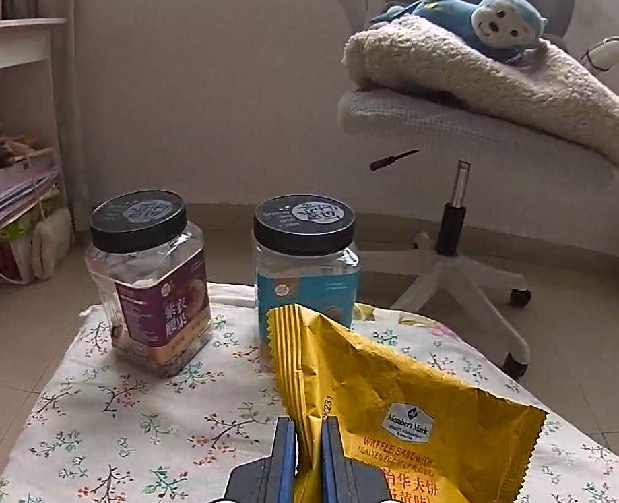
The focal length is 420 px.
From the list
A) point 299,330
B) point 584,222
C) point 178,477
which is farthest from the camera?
point 584,222

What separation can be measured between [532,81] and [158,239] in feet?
1.859

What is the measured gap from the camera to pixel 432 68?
1.847 ft

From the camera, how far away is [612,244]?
1.268 metres

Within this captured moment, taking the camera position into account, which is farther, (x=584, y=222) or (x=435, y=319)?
(x=584, y=222)

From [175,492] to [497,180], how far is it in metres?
1.264

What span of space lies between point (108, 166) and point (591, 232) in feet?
5.516

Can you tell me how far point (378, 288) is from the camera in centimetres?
106.1

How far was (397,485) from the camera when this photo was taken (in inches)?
4.94

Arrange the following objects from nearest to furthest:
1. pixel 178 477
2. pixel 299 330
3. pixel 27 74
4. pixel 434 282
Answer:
pixel 299 330 < pixel 178 477 < pixel 434 282 < pixel 27 74

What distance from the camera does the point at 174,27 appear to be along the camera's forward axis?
41.57 inches

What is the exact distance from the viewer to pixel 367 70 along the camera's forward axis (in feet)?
2.017

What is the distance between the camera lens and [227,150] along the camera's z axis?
4.055 ft

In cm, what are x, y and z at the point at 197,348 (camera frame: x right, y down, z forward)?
(-12.1, 10.2, 42.9)

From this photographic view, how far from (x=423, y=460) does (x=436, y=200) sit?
4.024 feet

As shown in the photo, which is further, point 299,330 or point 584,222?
point 584,222

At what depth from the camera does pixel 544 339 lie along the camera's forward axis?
3.029 feet

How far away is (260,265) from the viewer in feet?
1.200

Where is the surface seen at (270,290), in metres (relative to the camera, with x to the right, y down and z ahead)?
(-0.034, 0.034, 0.365)

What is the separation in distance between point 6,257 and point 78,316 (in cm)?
35.9

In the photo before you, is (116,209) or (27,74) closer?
(116,209)

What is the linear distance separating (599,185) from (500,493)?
619 millimetres

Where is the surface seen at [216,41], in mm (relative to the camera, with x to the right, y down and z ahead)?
(-262, -622, 1082)
